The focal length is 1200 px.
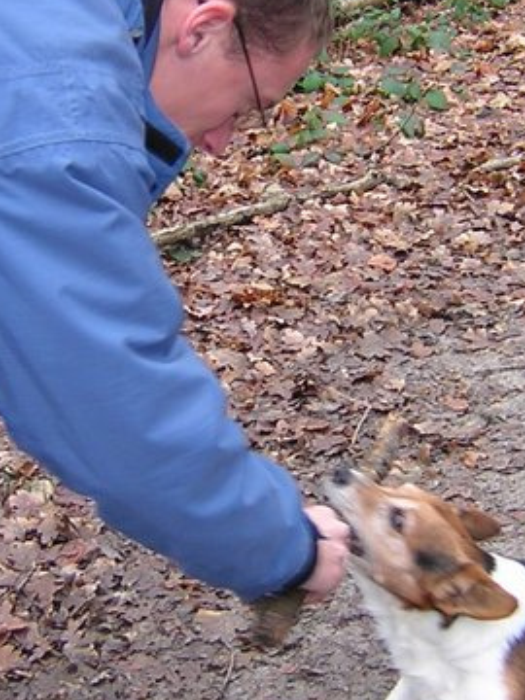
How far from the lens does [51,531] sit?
4.48 m

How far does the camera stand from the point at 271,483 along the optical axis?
2254mm

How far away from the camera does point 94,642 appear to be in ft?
13.0

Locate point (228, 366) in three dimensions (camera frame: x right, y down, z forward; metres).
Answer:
(-0.15, 0.07, 5.41)

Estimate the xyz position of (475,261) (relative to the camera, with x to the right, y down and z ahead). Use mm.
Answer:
(1087, -452, 6066)

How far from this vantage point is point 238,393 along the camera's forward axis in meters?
5.23

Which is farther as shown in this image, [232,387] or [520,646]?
[232,387]

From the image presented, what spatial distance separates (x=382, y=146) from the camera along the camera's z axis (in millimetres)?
7452

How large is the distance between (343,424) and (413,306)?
1002mm

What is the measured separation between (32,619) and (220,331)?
78.6 inches

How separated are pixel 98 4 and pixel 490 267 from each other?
14.0 ft

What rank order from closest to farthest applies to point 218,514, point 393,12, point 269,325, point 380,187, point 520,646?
point 218,514, point 520,646, point 269,325, point 380,187, point 393,12

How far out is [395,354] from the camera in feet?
17.6

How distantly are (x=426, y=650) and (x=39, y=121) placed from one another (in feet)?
6.00

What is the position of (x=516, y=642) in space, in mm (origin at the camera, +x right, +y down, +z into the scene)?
(646, 743, 3043)

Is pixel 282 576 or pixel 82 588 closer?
pixel 282 576

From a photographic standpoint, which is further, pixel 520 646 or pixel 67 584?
pixel 67 584

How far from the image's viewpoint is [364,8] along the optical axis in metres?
9.23

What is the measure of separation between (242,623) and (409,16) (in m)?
6.54

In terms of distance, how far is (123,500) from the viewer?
2056 millimetres

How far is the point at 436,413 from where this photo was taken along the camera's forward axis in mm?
4918

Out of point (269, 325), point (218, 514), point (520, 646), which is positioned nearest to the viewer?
point (218, 514)

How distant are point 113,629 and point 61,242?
2417 mm
